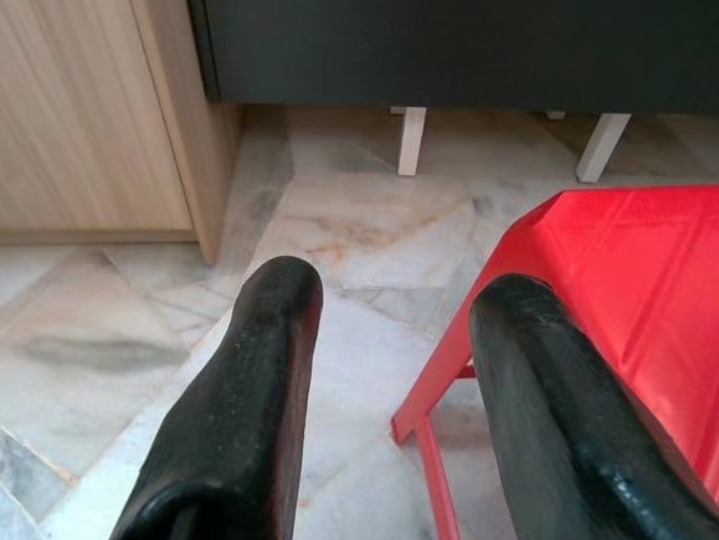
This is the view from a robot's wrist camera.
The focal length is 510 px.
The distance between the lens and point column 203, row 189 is 801 millimeters.
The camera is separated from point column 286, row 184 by 1041 millimeters.
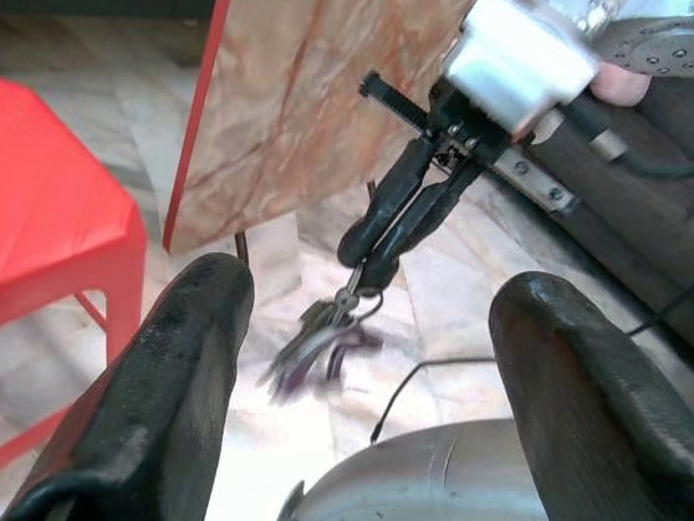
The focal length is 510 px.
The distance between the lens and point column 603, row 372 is 68 millimeters.
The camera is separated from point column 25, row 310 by 434 millimeters.
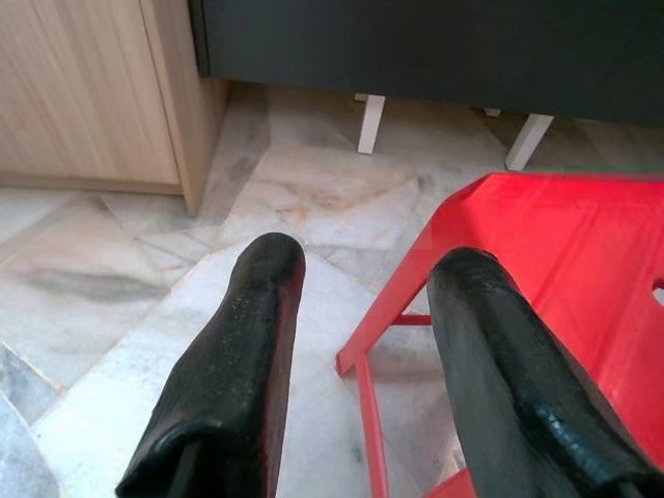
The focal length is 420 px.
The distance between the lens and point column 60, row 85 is 633 millimeters.
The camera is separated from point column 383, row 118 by 1185 millimeters.
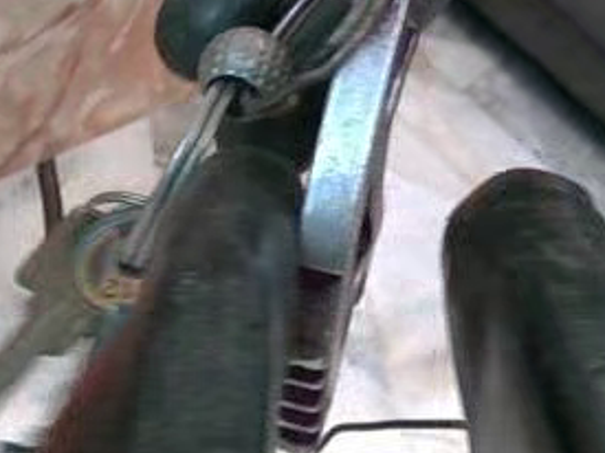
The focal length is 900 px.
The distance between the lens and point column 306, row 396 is 109 millimeters.
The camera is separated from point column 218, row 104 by 112 millimeters.
